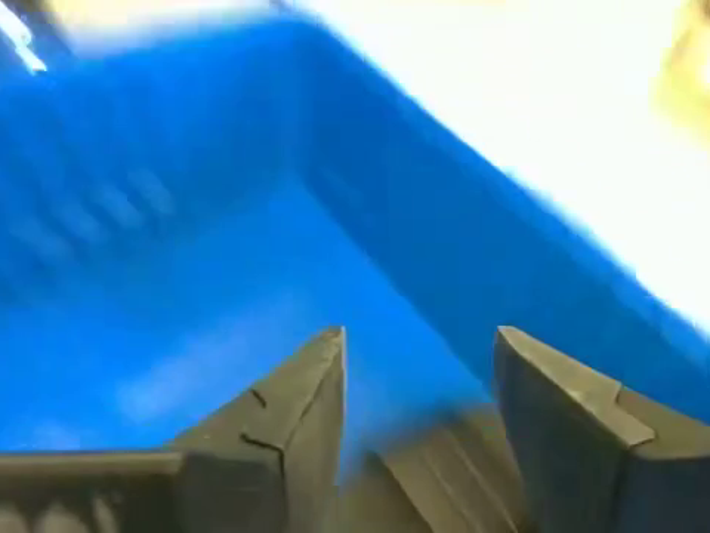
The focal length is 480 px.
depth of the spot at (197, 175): 46.7 centimeters
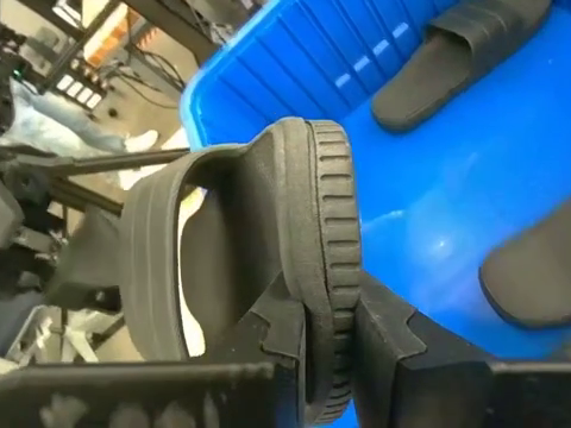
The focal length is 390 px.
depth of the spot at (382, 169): 50.7 centimeters
